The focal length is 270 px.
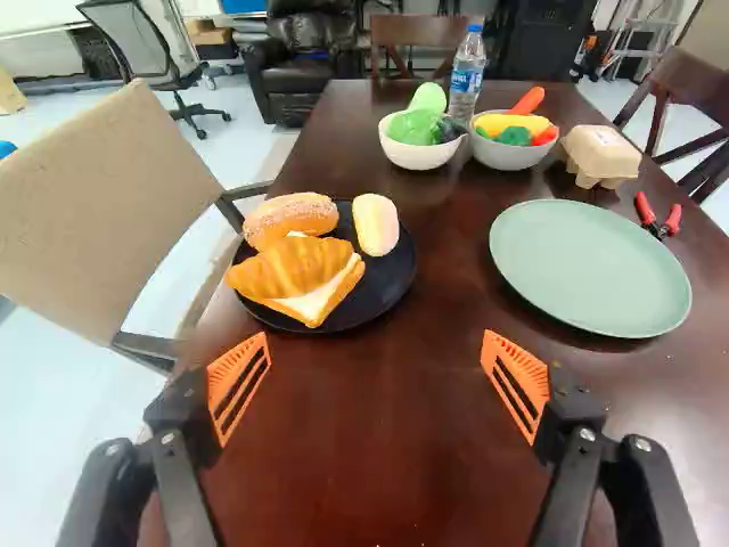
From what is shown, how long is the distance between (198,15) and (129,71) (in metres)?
1.14

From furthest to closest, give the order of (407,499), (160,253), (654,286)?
1. (160,253)
2. (654,286)
3. (407,499)

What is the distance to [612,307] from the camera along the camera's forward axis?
1.093 ft

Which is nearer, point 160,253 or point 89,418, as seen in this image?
point 160,253

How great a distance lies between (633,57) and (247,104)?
435.3 centimetres

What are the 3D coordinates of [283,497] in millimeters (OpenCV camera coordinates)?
(-77, 182, 228)

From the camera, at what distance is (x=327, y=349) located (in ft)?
1.02

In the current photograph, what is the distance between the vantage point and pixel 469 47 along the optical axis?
20.70 inches

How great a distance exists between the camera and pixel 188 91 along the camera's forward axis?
9.676 feet

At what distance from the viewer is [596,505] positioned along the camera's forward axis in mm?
220

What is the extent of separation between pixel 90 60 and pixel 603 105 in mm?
5583

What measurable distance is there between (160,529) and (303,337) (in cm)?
19.6

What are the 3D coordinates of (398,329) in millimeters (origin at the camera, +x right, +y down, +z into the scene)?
(29, 56, 326)

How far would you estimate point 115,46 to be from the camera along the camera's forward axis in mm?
1712

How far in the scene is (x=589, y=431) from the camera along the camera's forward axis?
10.5 centimetres

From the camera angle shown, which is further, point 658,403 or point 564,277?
point 564,277

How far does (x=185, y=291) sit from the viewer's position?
4.035 feet

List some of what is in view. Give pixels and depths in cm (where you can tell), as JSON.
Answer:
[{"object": "beige armchair", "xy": [97, 205], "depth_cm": 47.6}, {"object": "water bottle", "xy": [465, 74]}, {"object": "sugared roll", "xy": [291, 215], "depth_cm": 37.2}, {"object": "golden croissant", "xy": [280, 272], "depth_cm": 28.4}, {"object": "pale roll", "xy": [377, 225], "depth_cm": 36.4}, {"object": "bare pale green plate", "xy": [590, 268], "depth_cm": 37.3}]
